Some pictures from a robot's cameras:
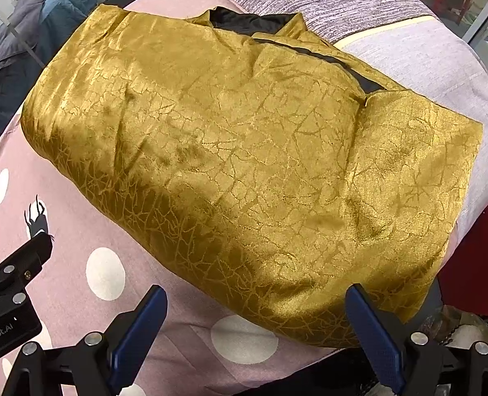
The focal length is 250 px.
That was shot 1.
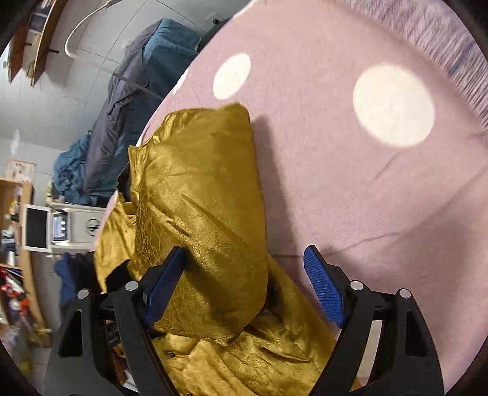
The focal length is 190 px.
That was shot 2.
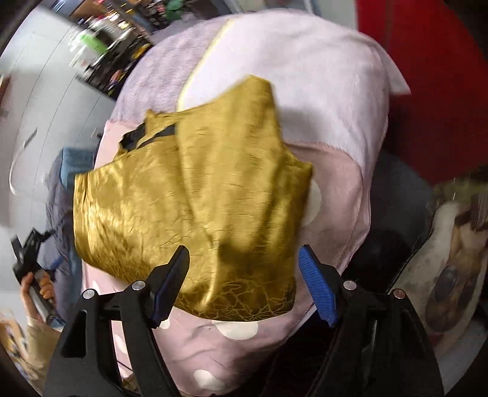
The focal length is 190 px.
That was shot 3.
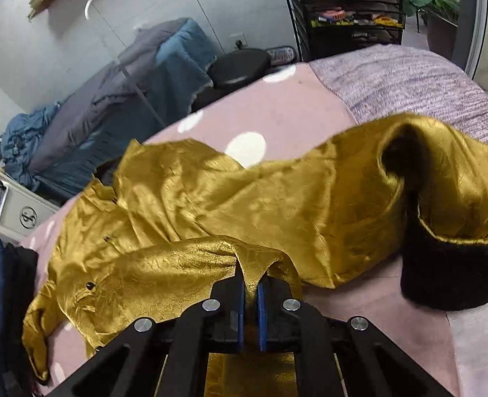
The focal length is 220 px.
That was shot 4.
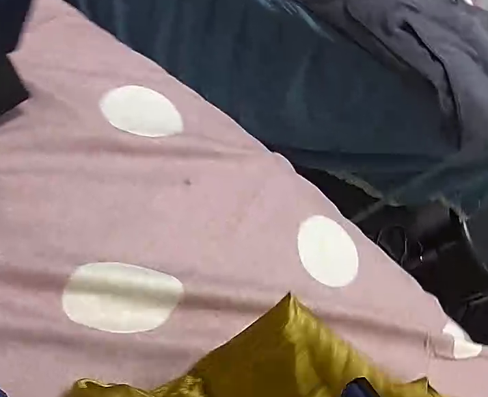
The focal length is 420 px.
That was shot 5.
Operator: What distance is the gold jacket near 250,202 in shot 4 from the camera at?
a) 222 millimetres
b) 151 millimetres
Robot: a
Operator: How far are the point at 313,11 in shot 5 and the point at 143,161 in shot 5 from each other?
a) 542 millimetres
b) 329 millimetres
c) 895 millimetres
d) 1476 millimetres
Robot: a
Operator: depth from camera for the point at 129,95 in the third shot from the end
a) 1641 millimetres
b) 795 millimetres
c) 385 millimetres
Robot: c
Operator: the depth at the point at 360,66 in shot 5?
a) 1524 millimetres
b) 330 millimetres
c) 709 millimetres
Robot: c
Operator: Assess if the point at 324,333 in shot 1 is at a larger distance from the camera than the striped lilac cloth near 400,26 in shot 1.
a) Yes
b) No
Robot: b
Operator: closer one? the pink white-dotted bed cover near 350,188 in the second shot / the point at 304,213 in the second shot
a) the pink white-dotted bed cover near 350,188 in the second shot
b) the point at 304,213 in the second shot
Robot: a
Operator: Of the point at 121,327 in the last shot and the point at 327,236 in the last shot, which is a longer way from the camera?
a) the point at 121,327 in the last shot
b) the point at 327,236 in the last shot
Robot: b
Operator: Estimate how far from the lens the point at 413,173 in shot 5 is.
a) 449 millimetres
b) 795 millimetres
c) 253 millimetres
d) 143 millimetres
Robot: b
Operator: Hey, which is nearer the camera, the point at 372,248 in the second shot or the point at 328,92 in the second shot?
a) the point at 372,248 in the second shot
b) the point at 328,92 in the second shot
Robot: a
